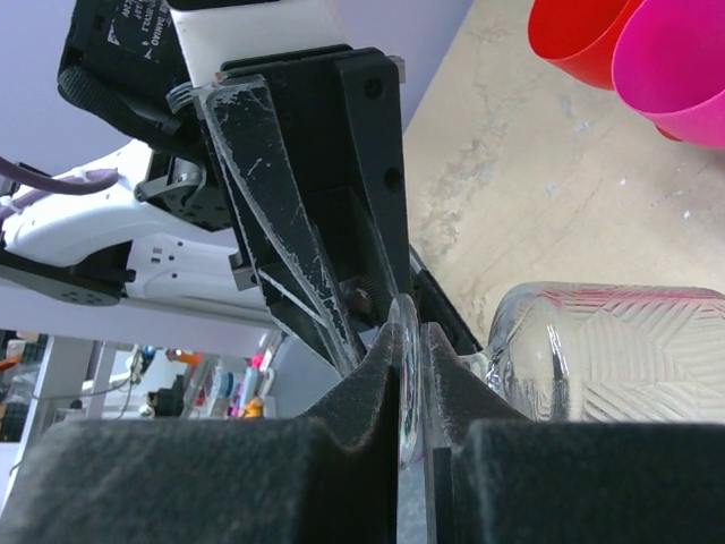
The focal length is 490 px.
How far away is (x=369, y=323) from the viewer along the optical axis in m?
0.201

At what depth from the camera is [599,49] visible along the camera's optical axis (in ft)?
0.939

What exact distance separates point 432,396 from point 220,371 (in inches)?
50.56

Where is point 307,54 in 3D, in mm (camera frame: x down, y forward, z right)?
(-76, 176, -19)

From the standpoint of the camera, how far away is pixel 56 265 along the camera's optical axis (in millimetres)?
458

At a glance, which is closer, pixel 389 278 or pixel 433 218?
pixel 389 278

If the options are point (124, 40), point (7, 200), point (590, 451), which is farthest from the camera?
point (7, 200)

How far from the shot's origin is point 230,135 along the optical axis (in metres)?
0.167

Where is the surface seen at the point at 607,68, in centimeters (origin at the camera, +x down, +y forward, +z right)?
(-13.2, 30.3, 15.9)

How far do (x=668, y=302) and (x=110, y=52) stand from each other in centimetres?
24.0

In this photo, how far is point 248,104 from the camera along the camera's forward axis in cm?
16.5

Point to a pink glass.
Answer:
[709,68]

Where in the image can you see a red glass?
(573, 41)

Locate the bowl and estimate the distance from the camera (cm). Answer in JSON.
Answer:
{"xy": [629, 351], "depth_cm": 13.5}

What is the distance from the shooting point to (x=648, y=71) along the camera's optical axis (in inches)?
10.55

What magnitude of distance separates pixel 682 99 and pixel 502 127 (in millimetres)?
325

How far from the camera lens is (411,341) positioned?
0.123 metres

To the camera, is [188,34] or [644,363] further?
[188,34]

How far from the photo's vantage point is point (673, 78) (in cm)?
26.9

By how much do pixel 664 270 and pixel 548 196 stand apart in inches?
6.09
